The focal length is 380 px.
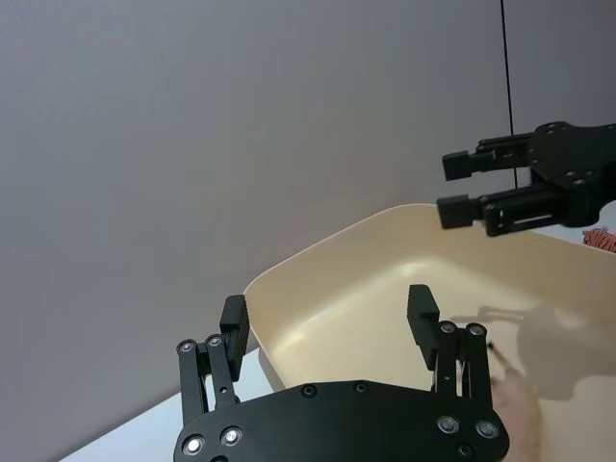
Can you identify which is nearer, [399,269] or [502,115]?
[399,269]

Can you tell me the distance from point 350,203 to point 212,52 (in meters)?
0.21

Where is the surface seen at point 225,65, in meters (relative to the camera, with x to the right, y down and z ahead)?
(-0.073, -0.139, 0.330)

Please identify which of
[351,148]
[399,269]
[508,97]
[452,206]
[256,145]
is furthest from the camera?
[508,97]

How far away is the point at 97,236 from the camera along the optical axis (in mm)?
318

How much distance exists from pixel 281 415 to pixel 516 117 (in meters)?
0.53

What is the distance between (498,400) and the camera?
0.911 feet

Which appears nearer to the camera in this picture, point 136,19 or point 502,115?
point 136,19

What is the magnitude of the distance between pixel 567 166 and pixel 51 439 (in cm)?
45.4

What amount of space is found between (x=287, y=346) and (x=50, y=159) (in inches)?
10.46

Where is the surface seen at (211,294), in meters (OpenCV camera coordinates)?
(-0.098, 0.069, 0.379)

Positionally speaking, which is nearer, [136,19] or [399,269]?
[136,19]

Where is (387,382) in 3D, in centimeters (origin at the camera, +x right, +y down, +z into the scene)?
(6.6, 13.3, 32.0)

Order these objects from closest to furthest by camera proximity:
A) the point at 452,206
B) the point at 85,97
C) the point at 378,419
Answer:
the point at 378,419 → the point at 452,206 → the point at 85,97

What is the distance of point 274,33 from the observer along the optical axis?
13.44 inches

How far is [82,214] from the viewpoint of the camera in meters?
0.31

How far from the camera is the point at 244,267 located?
1.275 feet

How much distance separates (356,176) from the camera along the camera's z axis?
1.383 ft

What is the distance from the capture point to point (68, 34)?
27.5 cm

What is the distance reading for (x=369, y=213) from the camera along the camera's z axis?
44.4 centimetres

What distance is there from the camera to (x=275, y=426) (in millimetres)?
110

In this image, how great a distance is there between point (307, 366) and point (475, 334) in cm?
23.5

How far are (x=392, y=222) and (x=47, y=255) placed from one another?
13.43 inches
